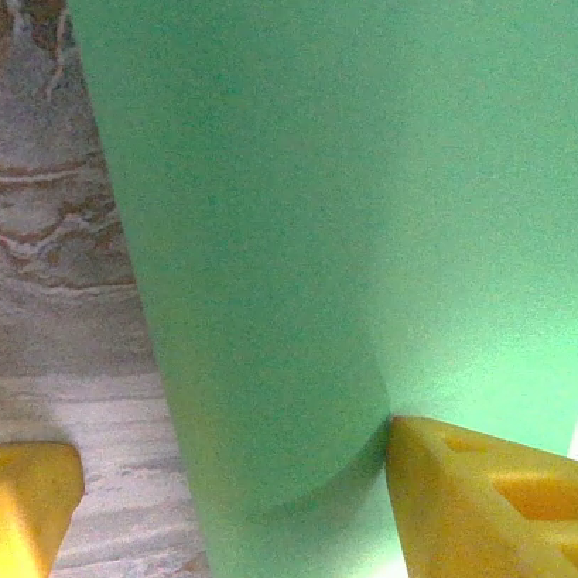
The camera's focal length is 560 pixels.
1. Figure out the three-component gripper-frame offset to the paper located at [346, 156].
16mm right, 51mm up, 0mm back
